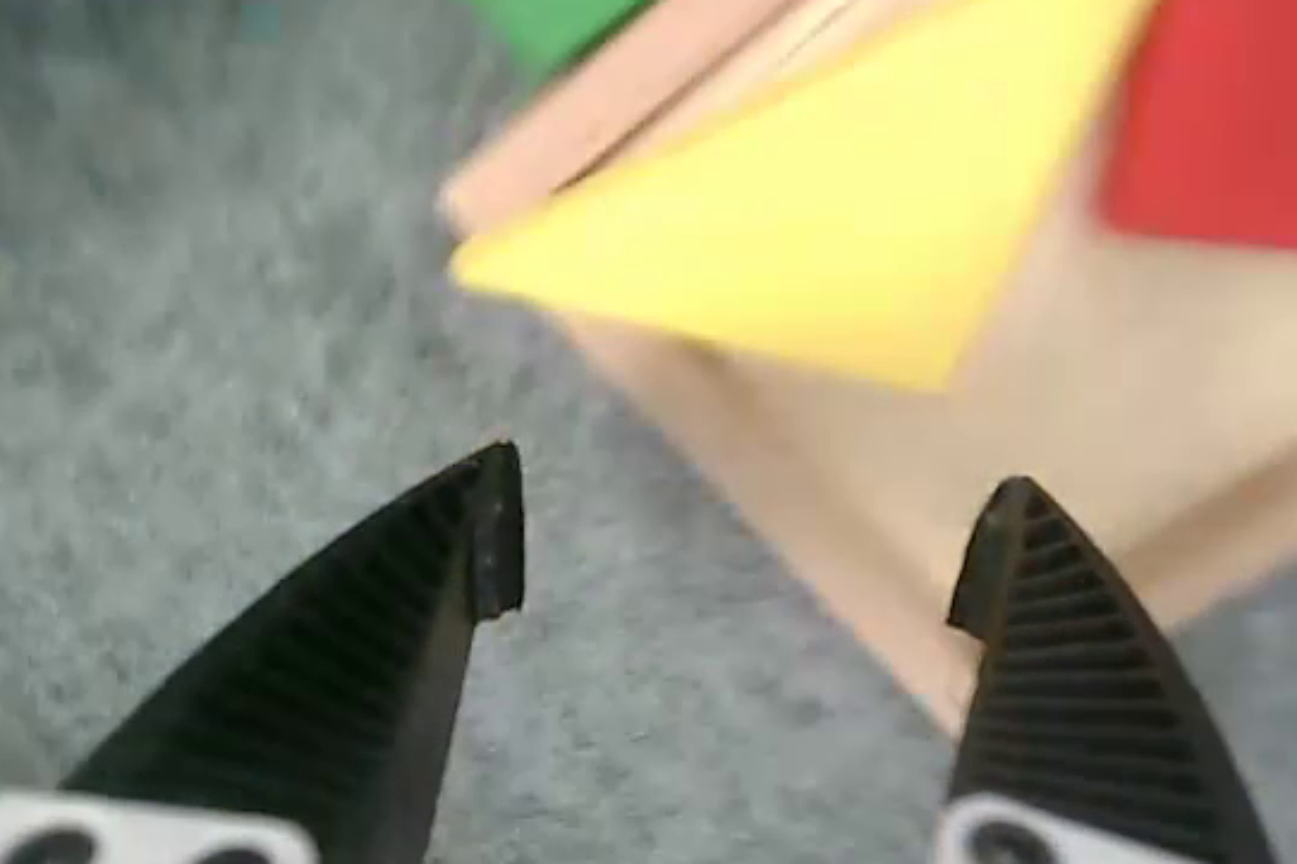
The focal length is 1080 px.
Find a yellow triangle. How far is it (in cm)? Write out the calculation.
Pixel: (853, 195)
Edge pixels: (816, 64), (960, 353)
Size in the image = sqrt((960 - 816)^2 + (353 - 64)^2) = 323 px
Physical size ≈ 4.5 cm
Depth = focal length * physical size / size in the image = 1080 * 4.5 / 323 = 15.0 cm
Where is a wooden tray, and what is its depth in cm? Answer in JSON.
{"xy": [1164, 458], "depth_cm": 16.7}
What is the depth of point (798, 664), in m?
0.183
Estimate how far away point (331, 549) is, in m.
0.106
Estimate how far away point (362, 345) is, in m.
0.160
